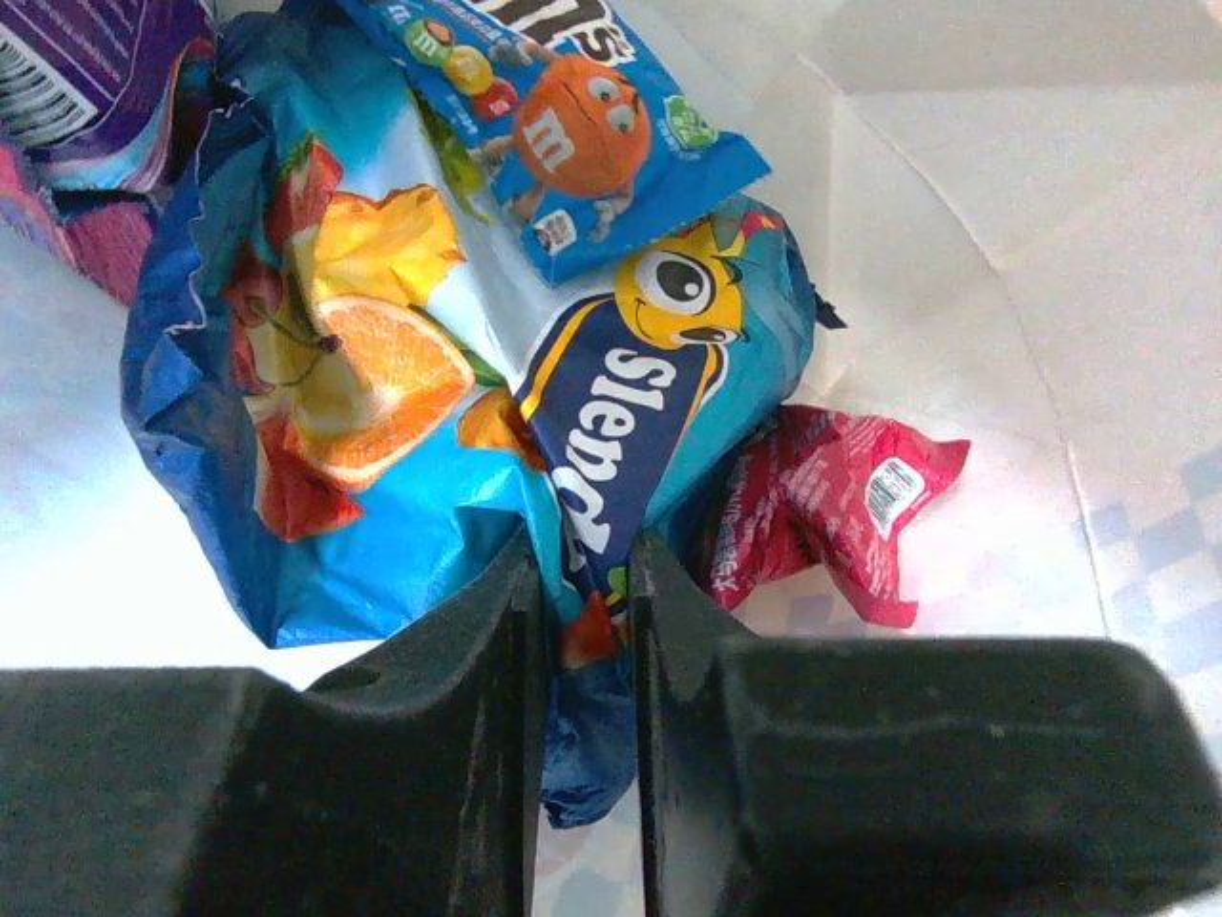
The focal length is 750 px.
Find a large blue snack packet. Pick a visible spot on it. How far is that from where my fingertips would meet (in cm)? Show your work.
Where the fingertips would meet: at (609, 538), depth ≈ 14.9 cm
Large blue snack packet: at (363, 392), depth ≈ 14.3 cm
Ahead = object depth - fingertip depth = 14.3 - 14.9 = -0.6 cm
Right of the fingertips ≈ -4.7 cm
Down from the fingertips ≈ -2.8 cm
Straight-line distance = sqrt(ahead^2 + right^2 + down^2) = sqrt((-0.6)^2 + (-4.7)^2 + (-2.8)^2) = 5.5 cm
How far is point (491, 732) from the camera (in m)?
0.085
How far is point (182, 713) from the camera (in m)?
0.032
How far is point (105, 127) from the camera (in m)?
0.150
